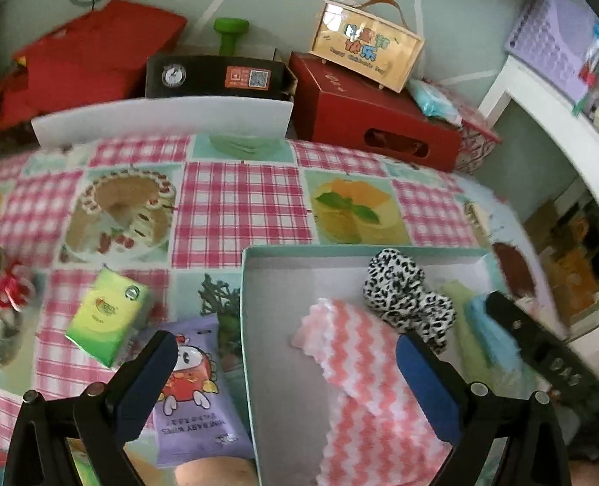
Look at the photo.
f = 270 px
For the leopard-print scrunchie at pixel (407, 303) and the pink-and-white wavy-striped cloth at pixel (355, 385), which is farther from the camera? The leopard-print scrunchie.
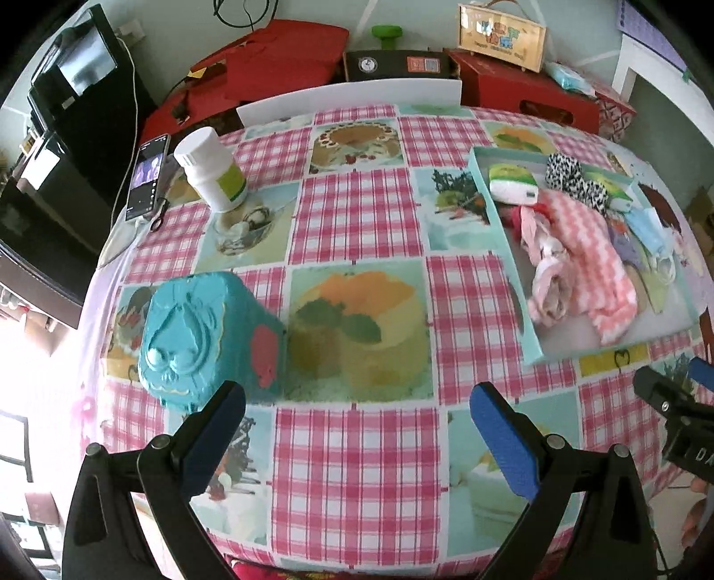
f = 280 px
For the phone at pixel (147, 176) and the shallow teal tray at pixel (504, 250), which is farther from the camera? The phone.
